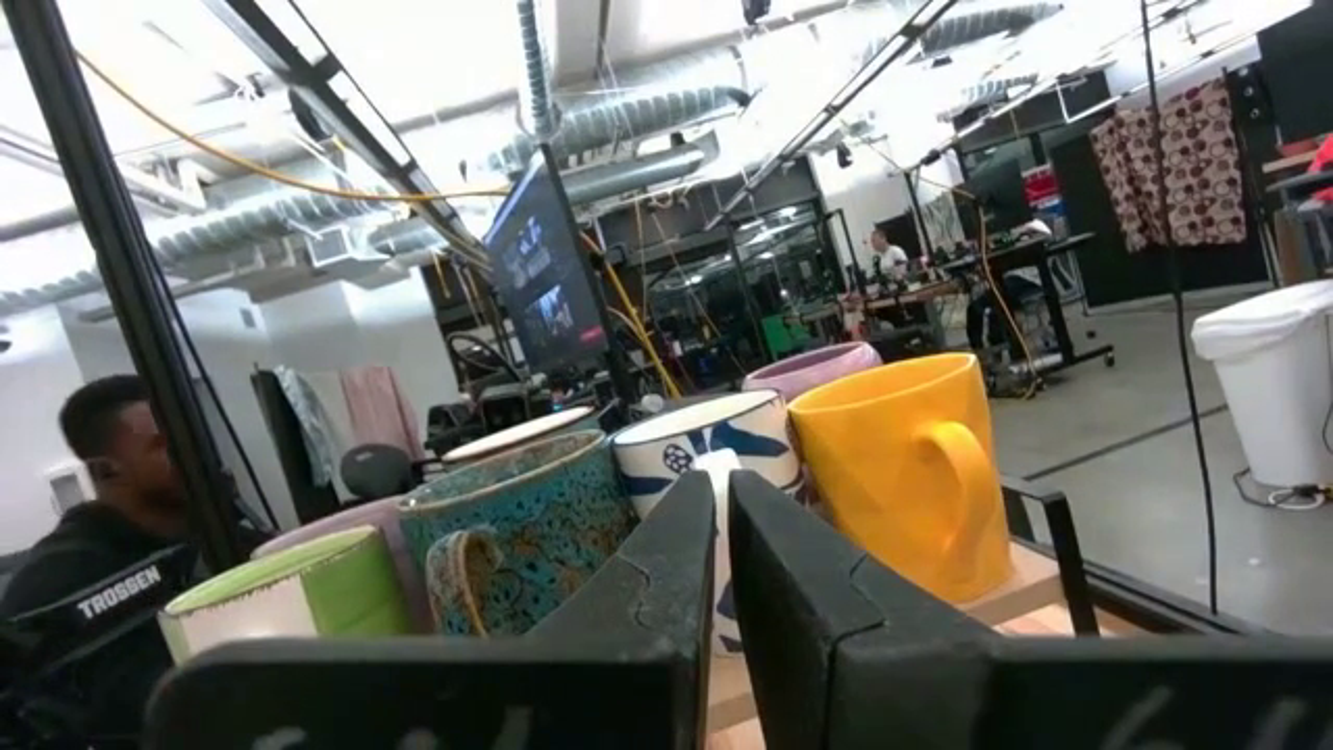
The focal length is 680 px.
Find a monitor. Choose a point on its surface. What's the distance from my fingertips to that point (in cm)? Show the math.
Where the fingertips would meet: at (726, 493), depth ≈ 10.9 cm
Monitor: at (546, 263), depth ≈ 133.1 cm
Ahead = object depth − fingertip depth = 133.1 − 10.9 = 122.2 cm
Right of the fingertips ≈ -23.5 cm
Down from the fingertips ≈ -24.4 cm
Total distance = √(ahead² + right² + down²) = √(122.2² + (-23.5)² + (-24.4)²) = 126.8 cm
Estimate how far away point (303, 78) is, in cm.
242.9
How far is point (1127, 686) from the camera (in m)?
0.04
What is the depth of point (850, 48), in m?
5.09
